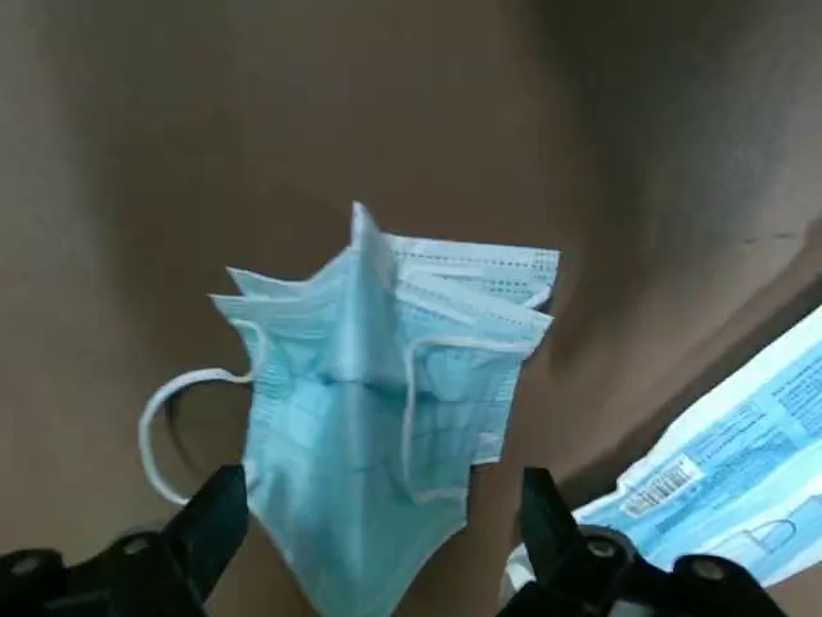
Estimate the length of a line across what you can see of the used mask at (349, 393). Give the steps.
Real size ≈ 10.3 cm
Edge pixels: (266, 527), (426, 271)
Size in the image = sqrt((426 - 266)^2 + (527 - 271)^2) = 302 px
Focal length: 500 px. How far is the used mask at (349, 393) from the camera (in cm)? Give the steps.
Depth = focal length * real size / size in the image = 500 * 10.3 / 302 = 17.1 cm
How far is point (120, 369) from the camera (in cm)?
17.1
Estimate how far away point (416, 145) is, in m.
0.148
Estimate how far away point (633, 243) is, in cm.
16.9
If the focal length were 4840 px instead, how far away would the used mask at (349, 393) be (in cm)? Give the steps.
Depth = focal length * real size / size in the image = 4840 * 10.3 / 302 = 165.1 cm
